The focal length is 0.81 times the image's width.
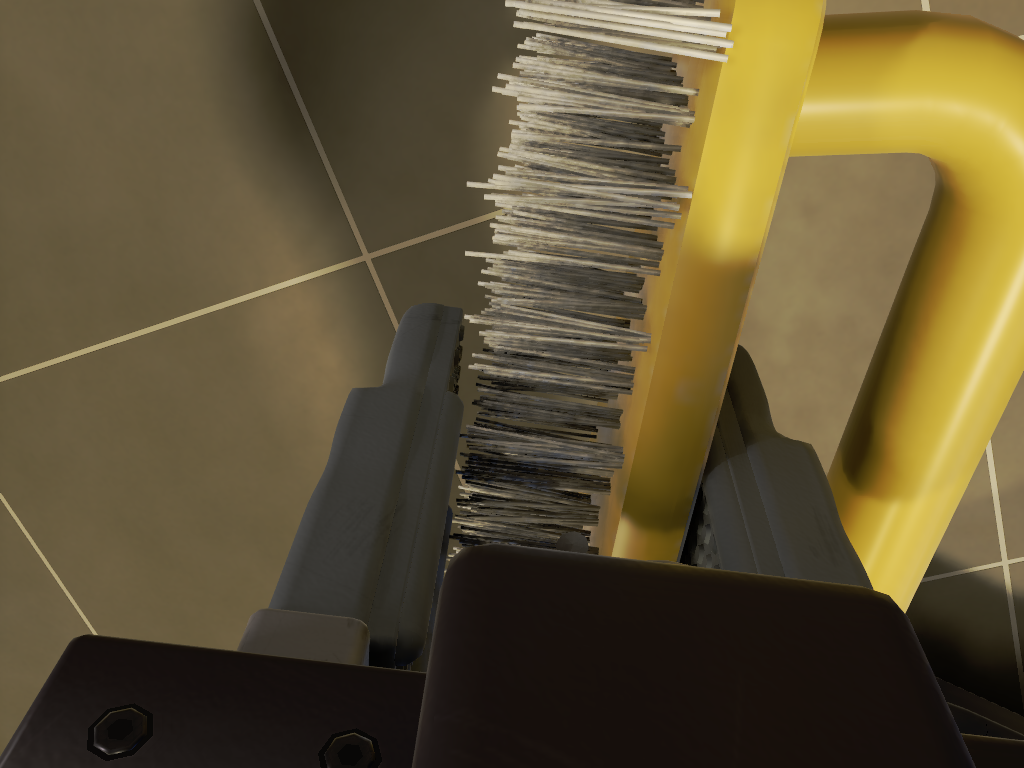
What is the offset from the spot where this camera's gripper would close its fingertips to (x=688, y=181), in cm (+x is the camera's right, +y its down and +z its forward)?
(1.1, -2.5, -5.5)

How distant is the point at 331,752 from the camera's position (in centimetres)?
6.5

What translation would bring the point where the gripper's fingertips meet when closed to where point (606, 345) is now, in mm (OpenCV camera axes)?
(2, -5, -45)

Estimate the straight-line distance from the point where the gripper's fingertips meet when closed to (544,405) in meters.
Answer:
0.028

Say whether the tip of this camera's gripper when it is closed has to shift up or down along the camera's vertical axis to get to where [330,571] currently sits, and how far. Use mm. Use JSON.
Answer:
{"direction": "down", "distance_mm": 21}

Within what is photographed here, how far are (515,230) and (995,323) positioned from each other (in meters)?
0.070

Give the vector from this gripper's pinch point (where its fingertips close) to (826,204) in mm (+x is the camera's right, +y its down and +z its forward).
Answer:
(151, -92, 272)

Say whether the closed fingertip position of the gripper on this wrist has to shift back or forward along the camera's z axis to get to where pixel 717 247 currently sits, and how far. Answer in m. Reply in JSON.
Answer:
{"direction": "back", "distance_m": 0.054}

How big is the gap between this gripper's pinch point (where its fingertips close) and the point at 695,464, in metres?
0.045

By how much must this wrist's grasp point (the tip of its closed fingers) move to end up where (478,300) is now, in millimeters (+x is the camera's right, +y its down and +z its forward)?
(-29, -47, 310)

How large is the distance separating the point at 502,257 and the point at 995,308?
70 millimetres

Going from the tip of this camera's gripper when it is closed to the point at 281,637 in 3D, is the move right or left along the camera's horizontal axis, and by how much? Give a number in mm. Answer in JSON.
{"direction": "left", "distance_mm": 33}

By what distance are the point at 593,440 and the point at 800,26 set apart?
0.311 ft

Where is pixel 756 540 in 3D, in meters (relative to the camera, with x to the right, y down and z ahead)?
(0.031, 0.020, 0.107)

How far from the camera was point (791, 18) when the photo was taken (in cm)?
9.3

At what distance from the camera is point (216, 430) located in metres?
0.518

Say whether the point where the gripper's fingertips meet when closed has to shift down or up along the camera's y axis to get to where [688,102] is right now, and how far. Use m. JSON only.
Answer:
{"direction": "up", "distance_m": 0.037}

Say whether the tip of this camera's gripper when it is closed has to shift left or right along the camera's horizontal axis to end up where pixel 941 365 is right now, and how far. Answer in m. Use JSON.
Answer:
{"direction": "right", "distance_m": 0.053}

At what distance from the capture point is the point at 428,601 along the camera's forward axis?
0.094 metres

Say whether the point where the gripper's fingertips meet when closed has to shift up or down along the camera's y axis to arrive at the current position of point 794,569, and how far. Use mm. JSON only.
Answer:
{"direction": "down", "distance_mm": 22}
